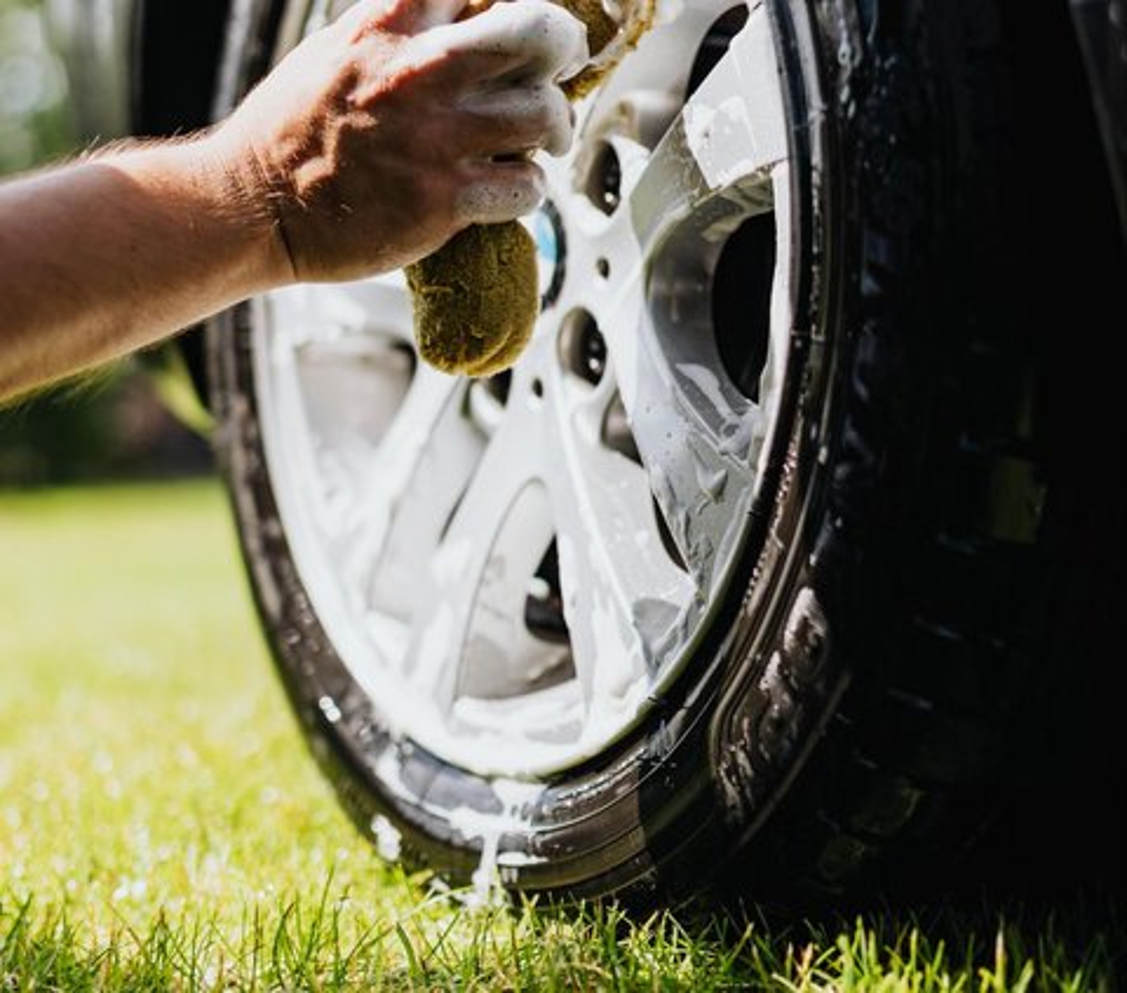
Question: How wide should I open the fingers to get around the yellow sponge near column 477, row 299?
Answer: 7.2 cm

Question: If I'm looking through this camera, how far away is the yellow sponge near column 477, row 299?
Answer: 131.8 cm

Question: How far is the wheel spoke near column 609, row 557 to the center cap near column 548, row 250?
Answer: 19.4 cm

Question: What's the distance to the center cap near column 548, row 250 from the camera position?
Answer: 150.5 cm

